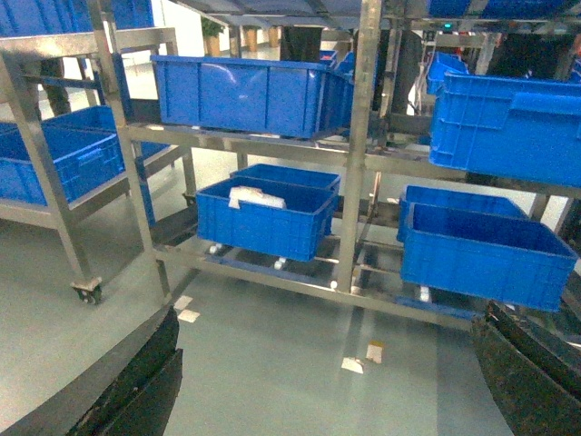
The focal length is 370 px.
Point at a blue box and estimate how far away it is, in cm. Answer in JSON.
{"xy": [497, 126], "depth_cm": 63.6}
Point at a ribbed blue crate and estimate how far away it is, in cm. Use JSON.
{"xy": [493, 204], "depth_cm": 151.3}
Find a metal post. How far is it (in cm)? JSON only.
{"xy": [364, 95], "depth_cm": 78.4}
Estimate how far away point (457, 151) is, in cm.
67.7
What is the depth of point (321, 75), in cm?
88.9
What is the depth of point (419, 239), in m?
1.04
